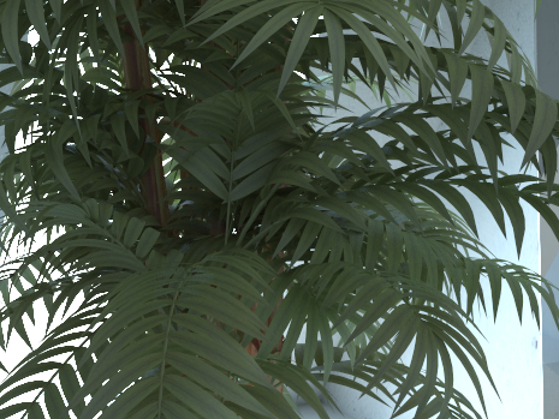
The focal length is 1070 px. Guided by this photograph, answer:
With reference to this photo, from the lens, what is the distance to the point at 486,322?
8.71ft

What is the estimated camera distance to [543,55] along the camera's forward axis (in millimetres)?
2397

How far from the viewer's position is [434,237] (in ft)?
3.44

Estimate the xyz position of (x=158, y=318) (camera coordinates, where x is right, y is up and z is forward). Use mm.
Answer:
(-91, -82, 798)

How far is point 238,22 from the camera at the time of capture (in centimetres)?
70

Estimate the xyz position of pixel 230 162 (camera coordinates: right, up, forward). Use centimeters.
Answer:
(-5, 5, 106)

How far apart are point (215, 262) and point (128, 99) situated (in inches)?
7.7

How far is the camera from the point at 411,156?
101cm

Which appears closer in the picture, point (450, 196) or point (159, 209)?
point (450, 196)

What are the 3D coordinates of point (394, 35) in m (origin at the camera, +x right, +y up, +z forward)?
(0.08, 0.12, 0.71)

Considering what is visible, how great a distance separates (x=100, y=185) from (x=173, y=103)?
112 millimetres

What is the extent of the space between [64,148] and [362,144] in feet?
1.10

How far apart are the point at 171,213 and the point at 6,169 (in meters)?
0.23

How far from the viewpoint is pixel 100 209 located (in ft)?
3.00

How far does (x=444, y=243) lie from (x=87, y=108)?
38cm

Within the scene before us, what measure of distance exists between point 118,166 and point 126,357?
37cm

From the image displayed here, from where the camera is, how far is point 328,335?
97 centimetres

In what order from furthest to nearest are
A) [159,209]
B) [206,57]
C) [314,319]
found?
[159,209], [206,57], [314,319]

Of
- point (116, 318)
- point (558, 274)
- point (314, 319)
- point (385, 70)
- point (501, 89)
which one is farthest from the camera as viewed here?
point (558, 274)

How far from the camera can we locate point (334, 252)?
3.24ft

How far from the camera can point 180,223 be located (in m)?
1.10

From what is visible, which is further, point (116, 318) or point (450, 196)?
point (450, 196)

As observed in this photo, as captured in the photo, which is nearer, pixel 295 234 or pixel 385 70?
pixel 385 70
